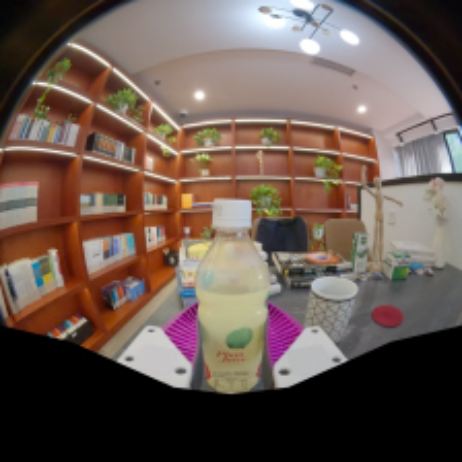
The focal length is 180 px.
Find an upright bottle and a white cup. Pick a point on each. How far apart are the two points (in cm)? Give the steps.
Upright bottle: pixel (232, 289), depth ≈ 9.7 cm
White cup: pixel (333, 308), depth ≈ 19.7 cm
Gap in the image plane ≈ 15.4 cm
Depth gap = 19.7 - 9.7 = 10.0 cm
Total distance = √(gap in the image plane² + depth gap²) = √(15.4² + 10.0²) = 18.4 cm
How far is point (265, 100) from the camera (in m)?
1.894
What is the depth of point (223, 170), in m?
2.528
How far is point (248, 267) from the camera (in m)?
0.102
